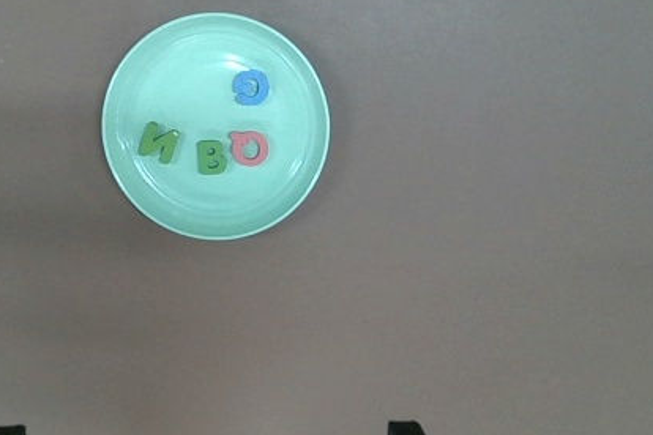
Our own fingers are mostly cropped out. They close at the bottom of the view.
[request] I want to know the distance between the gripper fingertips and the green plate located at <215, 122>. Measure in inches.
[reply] 16.2 inches.
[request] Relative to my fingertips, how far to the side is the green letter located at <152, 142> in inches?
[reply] Left 2.8 inches.
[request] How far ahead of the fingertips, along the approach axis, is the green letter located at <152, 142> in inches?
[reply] 15.7 inches.
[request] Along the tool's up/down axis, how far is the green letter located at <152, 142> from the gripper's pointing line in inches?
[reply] Up 3.0 inches.
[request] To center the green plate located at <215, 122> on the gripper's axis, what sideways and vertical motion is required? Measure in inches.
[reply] Left 0.6 inches; up 3.7 inches.
